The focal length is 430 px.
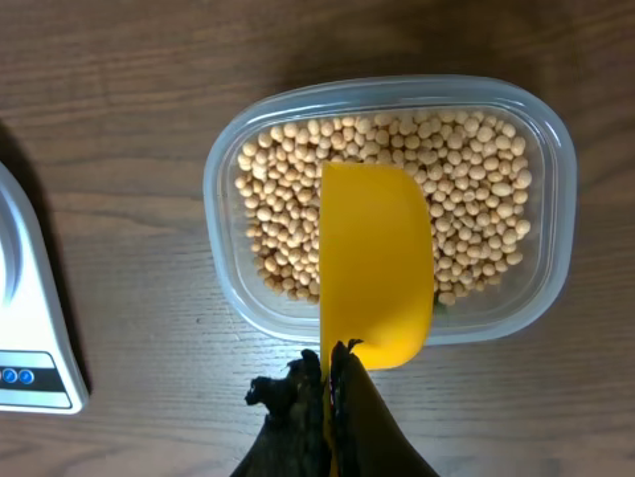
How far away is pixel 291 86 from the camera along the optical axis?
246mm

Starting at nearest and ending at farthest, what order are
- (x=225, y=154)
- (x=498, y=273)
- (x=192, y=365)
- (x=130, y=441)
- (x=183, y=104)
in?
(x=225, y=154) → (x=498, y=273) → (x=183, y=104) → (x=192, y=365) → (x=130, y=441)

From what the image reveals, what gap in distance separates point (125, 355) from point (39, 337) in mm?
59

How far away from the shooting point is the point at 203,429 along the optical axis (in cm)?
33.2

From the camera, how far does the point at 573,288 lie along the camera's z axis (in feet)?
0.86

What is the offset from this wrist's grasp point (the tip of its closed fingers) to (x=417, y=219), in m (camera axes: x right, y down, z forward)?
(0.028, -0.039, 0.019)

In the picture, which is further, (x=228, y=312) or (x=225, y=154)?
(x=228, y=312)

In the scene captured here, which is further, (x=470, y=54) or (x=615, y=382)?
(x=615, y=382)

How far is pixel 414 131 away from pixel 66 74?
0.22m

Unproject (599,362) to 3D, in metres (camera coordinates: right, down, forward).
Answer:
(0.180, 0.079, 0.274)

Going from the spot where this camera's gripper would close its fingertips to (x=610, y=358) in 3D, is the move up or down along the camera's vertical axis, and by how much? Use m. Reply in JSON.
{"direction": "down", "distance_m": 0.042}

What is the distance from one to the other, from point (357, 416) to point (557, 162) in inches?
5.95

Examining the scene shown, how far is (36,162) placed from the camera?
0.28 meters

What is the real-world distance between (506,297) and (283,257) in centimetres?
11.0

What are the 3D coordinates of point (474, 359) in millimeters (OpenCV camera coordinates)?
(104, 80, 284)

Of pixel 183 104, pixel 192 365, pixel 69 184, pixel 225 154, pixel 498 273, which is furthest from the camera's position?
pixel 192 365

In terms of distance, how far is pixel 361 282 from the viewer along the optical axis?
109mm

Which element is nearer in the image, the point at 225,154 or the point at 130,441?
the point at 225,154

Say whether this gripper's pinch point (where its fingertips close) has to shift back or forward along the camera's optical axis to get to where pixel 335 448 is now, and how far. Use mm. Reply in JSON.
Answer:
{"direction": "back", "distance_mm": 30}

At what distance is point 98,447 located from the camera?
0.35m

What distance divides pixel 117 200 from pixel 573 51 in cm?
28.3

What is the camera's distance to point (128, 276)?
29.8 centimetres

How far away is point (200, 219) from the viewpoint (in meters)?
0.28

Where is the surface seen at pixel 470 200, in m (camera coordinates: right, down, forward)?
(0.072, -0.018, 0.204)

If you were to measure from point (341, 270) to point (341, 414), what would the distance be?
0.04 meters

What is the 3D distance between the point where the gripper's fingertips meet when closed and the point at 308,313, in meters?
0.12

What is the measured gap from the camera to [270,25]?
23.8 centimetres
